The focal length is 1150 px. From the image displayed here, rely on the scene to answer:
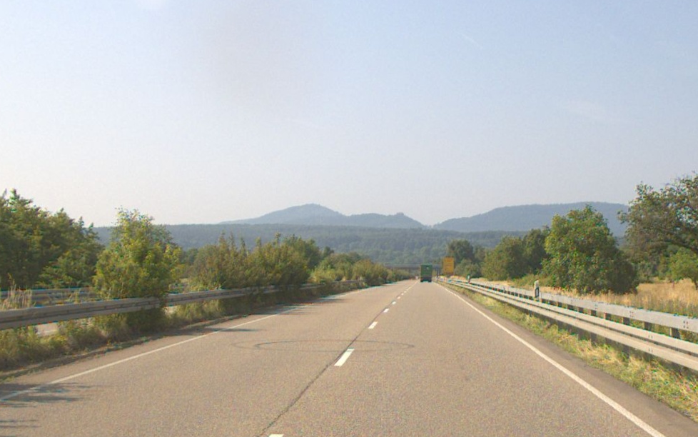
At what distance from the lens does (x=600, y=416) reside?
1220 cm

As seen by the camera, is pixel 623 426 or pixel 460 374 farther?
pixel 460 374

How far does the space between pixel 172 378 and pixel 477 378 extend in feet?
14.2

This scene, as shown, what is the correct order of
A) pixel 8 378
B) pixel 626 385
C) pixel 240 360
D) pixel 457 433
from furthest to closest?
pixel 240 360, pixel 8 378, pixel 626 385, pixel 457 433

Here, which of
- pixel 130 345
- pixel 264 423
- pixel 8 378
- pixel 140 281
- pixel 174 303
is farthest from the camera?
pixel 174 303

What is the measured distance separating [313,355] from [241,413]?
818 centimetres

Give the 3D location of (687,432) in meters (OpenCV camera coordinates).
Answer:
(3.30, 1.98, 10.94)

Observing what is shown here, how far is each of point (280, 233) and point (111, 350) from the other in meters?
38.1

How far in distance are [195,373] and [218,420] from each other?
5672 mm

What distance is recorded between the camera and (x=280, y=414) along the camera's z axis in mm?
12468

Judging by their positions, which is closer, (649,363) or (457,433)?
(457,433)

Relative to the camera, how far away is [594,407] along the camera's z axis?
13002 millimetres

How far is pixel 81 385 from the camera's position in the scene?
1556 cm

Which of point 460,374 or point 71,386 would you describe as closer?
point 71,386

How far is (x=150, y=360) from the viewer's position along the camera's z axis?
19887 mm

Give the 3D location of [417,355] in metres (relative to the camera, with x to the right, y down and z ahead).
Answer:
(1.26, 2.38, 20.92)

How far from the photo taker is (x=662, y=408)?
12875 mm

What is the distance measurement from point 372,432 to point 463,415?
151 cm

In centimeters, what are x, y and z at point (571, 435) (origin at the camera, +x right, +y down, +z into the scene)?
(211, 196, 1077)

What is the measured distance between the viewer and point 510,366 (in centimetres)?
1849

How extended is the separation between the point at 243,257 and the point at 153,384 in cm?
2655

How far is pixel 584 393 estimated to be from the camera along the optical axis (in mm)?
14437

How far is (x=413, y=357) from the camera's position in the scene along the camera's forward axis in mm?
20523
